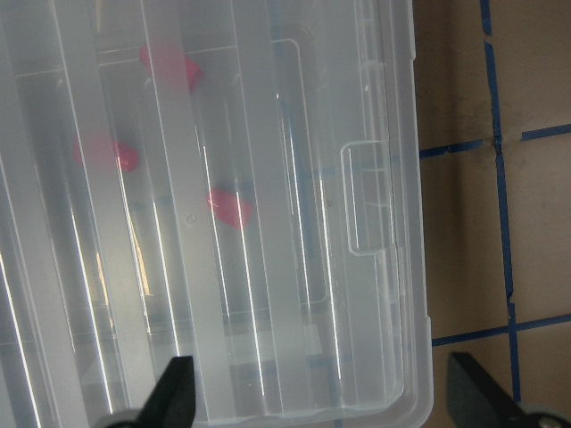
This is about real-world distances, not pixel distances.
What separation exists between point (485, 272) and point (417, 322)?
0.236m

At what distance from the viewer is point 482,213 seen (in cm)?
50.0

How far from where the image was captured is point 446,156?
0.487m

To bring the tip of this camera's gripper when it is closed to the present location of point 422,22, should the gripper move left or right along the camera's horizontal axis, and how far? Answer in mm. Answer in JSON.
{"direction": "right", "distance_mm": 136}

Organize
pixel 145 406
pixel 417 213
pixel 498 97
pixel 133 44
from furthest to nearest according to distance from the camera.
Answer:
pixel 498 97, pixel 133 44, pixel 417 213, pixel 145 406

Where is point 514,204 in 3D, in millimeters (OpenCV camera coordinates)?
(271, -8, 500)

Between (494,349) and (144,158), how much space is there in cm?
48.4

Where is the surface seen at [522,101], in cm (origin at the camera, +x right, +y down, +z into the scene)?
(27.0, -12.8, 47.9)

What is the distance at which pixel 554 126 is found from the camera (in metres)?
0.486

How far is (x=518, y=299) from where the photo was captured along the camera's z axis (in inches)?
20.49

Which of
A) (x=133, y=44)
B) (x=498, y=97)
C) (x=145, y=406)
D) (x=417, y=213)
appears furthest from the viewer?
(x=498, y=97)

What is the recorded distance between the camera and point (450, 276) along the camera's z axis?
51.2 cm

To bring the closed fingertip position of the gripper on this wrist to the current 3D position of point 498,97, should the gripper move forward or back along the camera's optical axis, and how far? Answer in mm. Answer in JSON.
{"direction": "forward", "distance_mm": 318}

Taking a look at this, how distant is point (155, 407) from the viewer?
0.111 m

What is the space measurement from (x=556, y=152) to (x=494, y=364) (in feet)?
0.913

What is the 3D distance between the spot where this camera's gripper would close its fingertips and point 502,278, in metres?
0.438

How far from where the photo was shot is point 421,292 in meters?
0.318

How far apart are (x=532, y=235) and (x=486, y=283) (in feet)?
0.265

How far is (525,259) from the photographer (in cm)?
51.2

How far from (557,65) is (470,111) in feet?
0.367

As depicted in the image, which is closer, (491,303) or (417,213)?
(417,213)

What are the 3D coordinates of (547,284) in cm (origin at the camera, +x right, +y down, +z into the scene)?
(32.4, 9.3, 51.9)

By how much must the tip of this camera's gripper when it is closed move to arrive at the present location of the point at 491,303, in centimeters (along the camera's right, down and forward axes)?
(24.2, 5.7, 36.0)

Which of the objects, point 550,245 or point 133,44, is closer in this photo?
point 133,44

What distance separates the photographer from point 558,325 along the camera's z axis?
528mm

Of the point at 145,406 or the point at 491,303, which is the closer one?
the point at 145,406

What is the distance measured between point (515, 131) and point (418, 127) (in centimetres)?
11.5
